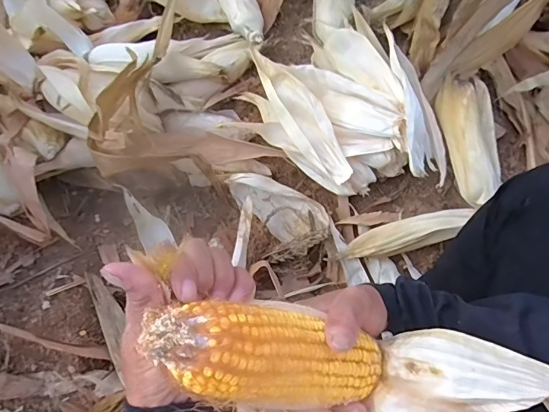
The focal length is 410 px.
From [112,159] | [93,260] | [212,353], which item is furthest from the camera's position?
[93,260]

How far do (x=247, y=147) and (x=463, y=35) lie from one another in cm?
34.6

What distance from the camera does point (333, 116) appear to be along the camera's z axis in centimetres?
57.9

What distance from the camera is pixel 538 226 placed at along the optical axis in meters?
0.35

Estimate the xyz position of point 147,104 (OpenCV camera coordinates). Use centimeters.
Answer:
(-19.4, -15.5, 62.5)

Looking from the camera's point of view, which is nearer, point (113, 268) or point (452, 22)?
point (113, 268)

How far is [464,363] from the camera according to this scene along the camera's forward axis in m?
0.27

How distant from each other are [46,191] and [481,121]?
26.22 inches

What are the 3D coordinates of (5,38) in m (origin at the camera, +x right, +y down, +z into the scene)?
(-0.396, -0.246, 0.602)

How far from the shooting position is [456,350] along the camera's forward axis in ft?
0.93

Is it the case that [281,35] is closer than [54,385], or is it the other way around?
[54,385]

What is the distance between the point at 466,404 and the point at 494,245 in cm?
16.5

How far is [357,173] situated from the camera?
0.57 m

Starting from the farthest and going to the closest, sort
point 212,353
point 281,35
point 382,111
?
1. point 281,35
2. point 382,111
3. point 212,353

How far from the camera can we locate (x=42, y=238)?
59.0 centimetres

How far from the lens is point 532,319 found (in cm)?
31.0

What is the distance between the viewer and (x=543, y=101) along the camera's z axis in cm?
65.1

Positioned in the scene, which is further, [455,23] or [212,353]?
[455,23]

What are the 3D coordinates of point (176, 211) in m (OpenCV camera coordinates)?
(-0.162, 0.009, 0.675)

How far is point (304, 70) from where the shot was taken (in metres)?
0.57

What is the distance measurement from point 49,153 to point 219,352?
1.739 ft

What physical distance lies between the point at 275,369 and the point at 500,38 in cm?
58.3

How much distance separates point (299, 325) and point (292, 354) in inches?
0.81
